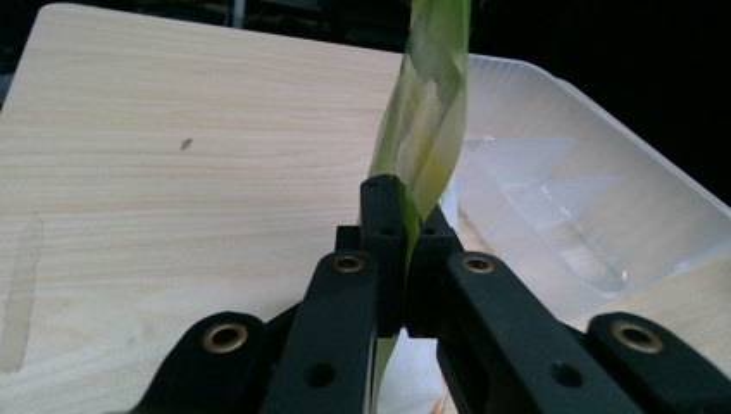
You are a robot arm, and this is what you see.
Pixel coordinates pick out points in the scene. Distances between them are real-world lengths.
point (197, 219) ↔ point (99, 161) distance ... 8.1 cm
front-most of point (259, 116), point (197, 219) ... point (197, 219)
dist point (687, 273) to point (252, 309) ... 42.4 cm
closest to lens, point (99, 161) or point (687, 273) ... point (99, 161)
sensor-to-point (309, 176) distance ... 30.2 cm
